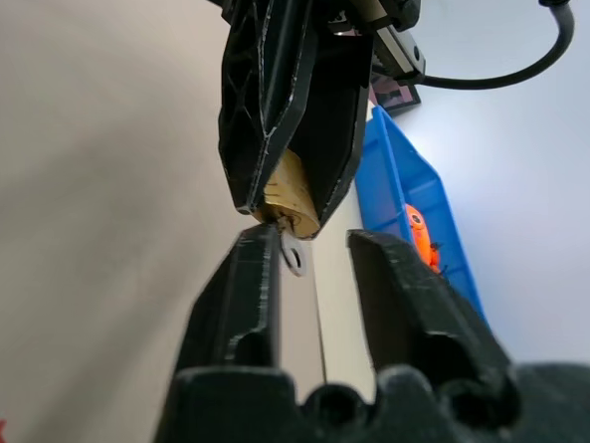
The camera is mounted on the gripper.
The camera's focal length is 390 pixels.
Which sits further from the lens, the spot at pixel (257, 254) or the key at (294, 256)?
My answer is the key at (294, 256).
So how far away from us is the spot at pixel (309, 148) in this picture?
The depth is 13.6 centimetres.
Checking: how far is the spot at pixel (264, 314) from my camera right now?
Roughly 6.8 centimetres.
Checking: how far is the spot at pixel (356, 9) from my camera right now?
I'd estimate 11.9 centimetres.
